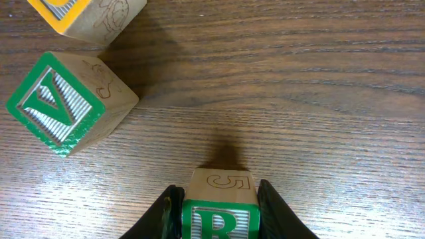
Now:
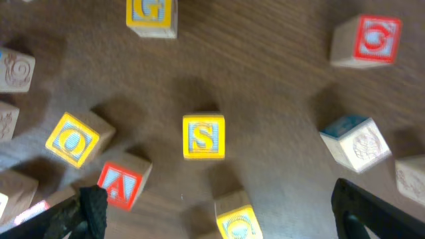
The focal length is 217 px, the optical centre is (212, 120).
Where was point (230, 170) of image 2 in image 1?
out of view
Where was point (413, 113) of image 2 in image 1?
out of view
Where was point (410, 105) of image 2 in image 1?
out of view
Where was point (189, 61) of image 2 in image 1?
out of view
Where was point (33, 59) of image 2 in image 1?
out of view
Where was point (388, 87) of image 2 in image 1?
out of view
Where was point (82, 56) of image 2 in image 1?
out of view
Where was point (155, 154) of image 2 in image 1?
out of view
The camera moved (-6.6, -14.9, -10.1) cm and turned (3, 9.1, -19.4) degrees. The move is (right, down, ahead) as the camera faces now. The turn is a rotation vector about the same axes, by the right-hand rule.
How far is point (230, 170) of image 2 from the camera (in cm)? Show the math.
Same point in image 1: out of view, so can't triangulate
Depth: about 19.4 cm
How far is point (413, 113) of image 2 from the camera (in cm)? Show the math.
Same point in image 1: out of view, so can't triangulate
Depth: about 19.0 cm
